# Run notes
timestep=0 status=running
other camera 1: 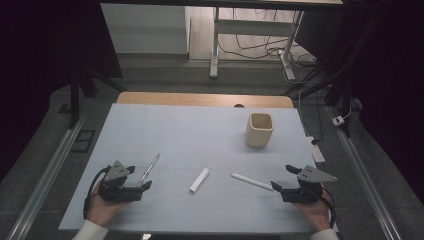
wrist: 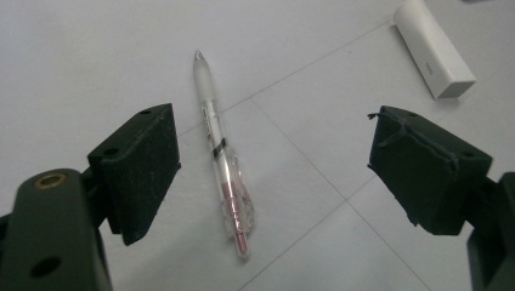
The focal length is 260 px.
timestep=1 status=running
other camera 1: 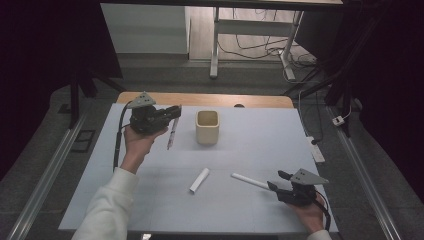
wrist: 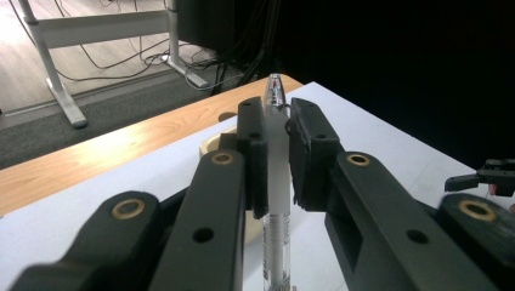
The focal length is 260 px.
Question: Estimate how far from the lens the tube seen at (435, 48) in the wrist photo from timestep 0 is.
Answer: It's 186 mm away.

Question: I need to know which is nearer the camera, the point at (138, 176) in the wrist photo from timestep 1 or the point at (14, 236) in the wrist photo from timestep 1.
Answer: The point at (14, 236) in the wrist photo from timestep 1 is nearer.

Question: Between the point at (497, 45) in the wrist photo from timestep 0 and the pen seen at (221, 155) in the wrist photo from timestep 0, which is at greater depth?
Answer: My answer is the point at (497, 45) in the wrist photo from timestep 0.

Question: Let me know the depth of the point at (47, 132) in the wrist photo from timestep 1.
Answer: The depth is 1219 mm.

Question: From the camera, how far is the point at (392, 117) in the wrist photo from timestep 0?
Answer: Estimated at 88 mm.

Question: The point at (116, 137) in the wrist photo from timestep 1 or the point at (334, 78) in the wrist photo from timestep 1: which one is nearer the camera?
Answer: The point at (116, 137) in the wrist photo from timestep 1 is closer to the camera.

